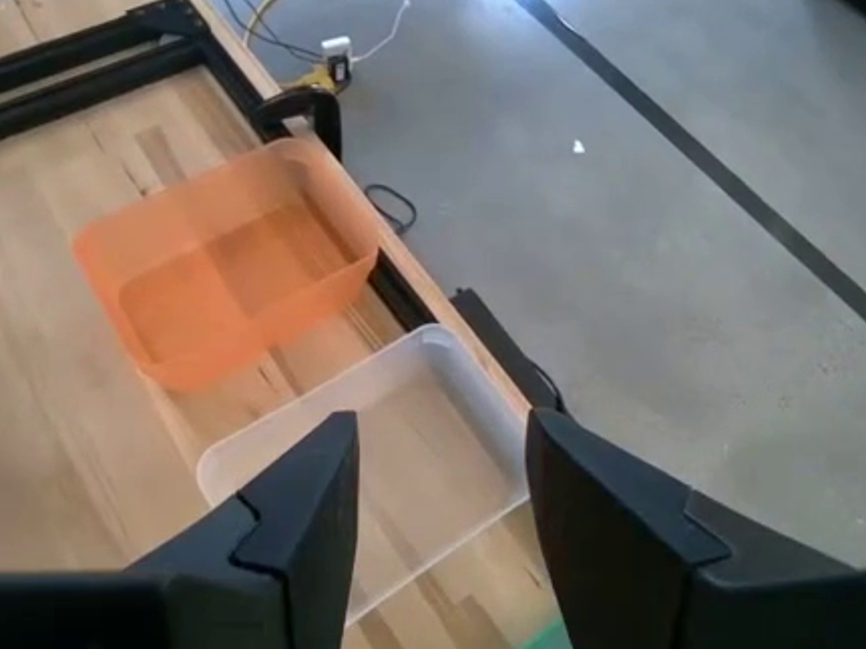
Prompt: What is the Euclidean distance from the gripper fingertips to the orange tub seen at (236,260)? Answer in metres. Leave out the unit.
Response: 0.434

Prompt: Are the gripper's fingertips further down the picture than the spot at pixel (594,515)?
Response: no

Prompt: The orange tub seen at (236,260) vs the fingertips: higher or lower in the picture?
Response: higher

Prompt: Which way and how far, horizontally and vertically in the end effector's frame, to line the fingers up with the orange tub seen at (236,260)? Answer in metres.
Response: left 0.133; down 0.078

